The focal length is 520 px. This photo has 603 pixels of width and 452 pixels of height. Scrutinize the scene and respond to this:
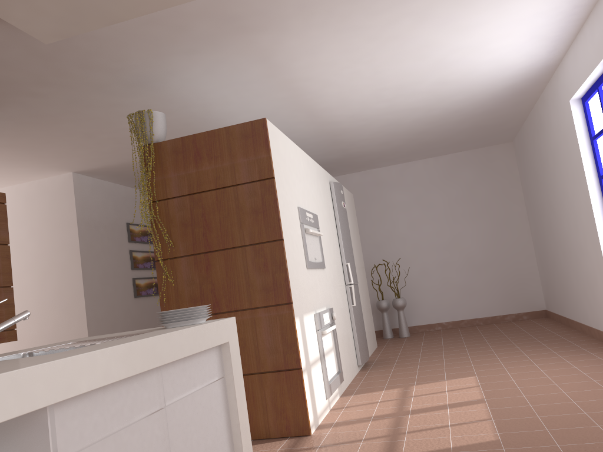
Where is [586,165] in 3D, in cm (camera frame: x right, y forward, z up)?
(243, 445, 51)

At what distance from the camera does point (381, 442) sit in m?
2.82

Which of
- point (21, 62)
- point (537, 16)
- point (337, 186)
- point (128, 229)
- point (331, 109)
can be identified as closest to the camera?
point (21, 62)

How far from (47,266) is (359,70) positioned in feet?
13.0

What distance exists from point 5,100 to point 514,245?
6375 millimetres

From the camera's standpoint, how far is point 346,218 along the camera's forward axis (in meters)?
5.54

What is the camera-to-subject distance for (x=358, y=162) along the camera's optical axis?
7.34 meters

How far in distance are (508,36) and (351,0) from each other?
58.9 inches

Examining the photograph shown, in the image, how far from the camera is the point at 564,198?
5.24 meters

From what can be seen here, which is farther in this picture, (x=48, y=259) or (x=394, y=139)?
(x=394, y=139)

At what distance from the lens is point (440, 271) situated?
757 cm

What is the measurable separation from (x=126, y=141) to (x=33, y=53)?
73.3 inches

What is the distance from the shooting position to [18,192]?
5891 millimetres

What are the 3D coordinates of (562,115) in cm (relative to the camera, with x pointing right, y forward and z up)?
(241, 483, 102)

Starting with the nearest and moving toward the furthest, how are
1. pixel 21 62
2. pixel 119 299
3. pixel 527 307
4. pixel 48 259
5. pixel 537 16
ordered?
1. pixel 21 62
2. pixel 537 16
3. pixel 48 259
4. pixel 119 299
5. pixel 527 307

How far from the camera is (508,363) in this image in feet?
14.5

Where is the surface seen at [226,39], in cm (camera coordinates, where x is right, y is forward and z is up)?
(-47, 330, 118)

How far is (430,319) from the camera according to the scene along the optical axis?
297 inches

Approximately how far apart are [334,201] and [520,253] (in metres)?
3.48

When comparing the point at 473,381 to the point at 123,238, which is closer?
the point at 473,381

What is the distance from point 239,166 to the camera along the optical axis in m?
3.39

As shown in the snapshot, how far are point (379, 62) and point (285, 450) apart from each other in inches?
111

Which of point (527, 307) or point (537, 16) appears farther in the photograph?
point (527, 307)
